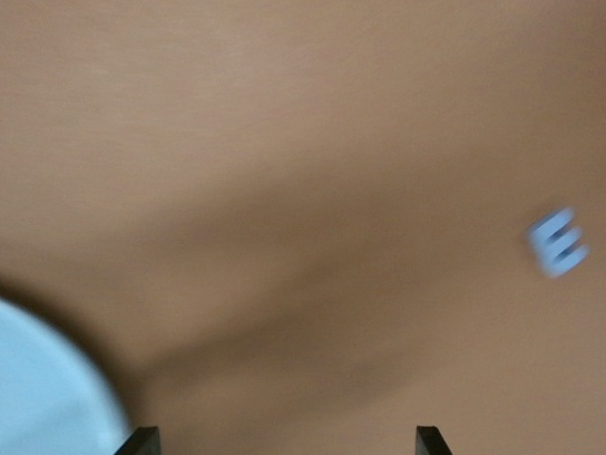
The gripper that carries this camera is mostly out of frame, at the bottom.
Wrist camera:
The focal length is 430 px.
Input: Tell me if the blue plate at pixel 23,380 is further right than the fingers. True or false?
Output: false
Input: In gripper-forward terms, how far away is the blue plate at pixel 23,380 from the tips? Use mm.
Output: 58 millimeters
